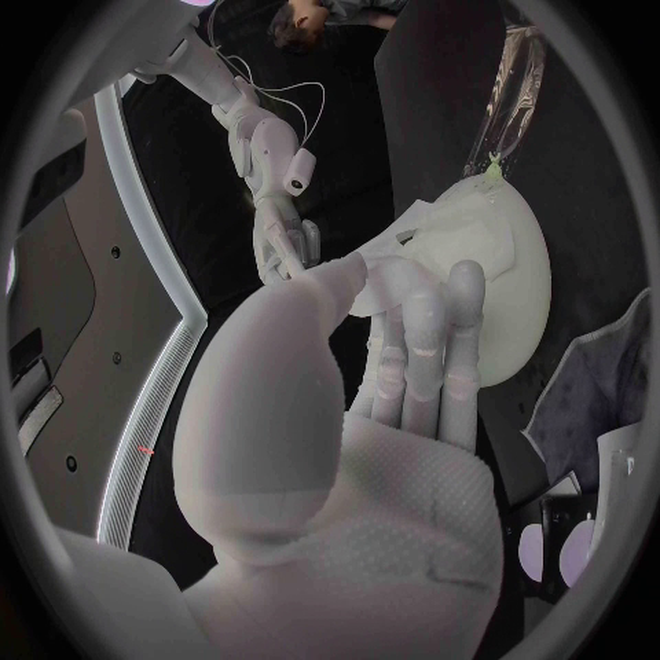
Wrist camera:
Operator: Out of pixel column 180, row 362 and pixel column 209, row 197, which one is the farther away?
Robot: pixel column 180, row 362
Operator: how far away is pixel column 193, row 259 from the camera in this shot
Give it in centimeters. No need to be exact. Say it as you would aloud.
Robot: one hundred eleven centimetres
Operator: So how far away from us is pixel column 223, row 237 in this picture (centimeters)? No need to be exact. Say it as you would aloud.
Robot: one hundred three centimetres
Operator: What is the distance between the camera and pixel column 172, row 282 (centimeters)? No need to be exact. Say it as you would aloud.
Robot: one hundred three centimetres
Operator: how far away is pixel column 182, row 272 from the camera in this shot
Give it in centimeters. No need to be exact. Say it as you would aloud.
Robot: one hundred ten centimetres
Operator: How much distance separates the camera from pixel column 183, row 385 (centimeters)? No need to be exact. Say it as you would aloud.
Robot: one hundred four centimetres
